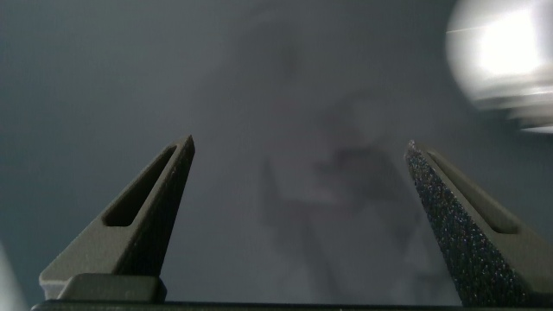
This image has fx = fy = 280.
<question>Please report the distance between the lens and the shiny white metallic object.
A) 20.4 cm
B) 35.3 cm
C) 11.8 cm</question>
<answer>A</answer>
